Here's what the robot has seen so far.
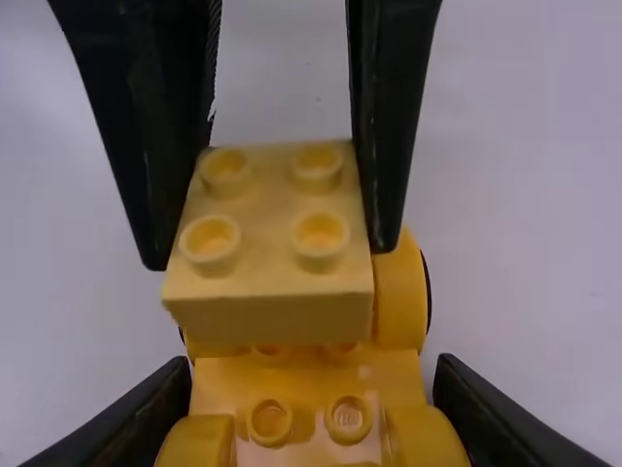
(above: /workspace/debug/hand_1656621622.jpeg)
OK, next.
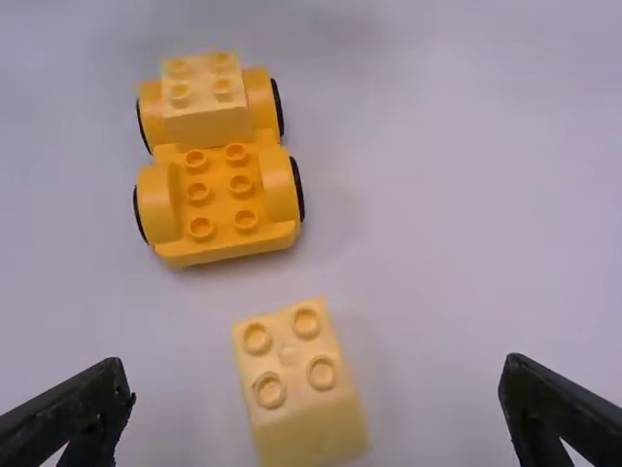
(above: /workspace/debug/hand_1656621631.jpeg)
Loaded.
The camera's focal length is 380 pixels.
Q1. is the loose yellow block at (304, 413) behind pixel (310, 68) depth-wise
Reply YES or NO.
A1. NO

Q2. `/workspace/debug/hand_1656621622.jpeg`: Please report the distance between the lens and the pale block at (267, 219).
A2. 6.9 centimeters

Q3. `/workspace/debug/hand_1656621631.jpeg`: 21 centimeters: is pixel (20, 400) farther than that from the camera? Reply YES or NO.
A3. NO

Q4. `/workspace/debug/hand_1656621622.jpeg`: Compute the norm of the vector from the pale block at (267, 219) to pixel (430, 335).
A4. 6.4 centimeters

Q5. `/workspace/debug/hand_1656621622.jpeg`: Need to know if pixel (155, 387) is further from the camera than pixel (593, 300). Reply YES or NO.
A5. NO

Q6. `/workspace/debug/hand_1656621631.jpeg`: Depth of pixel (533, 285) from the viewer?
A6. 15.1 centimeters

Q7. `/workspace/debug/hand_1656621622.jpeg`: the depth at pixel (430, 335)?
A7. 10.7 centimeters

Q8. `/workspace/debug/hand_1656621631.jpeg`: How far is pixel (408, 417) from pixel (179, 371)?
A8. 8.0 centimeters

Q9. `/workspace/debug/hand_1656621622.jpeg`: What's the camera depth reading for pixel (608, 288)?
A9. 11.6 centimeters

